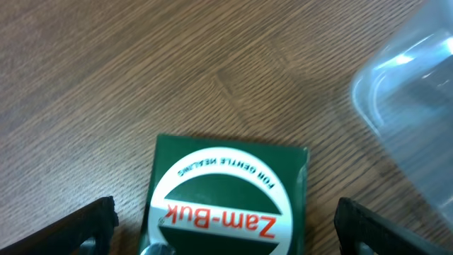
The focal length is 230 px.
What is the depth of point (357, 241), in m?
0.081
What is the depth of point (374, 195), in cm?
11.1
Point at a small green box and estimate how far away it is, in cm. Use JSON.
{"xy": [225, 209], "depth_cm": 9.1}
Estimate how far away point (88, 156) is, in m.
0.126
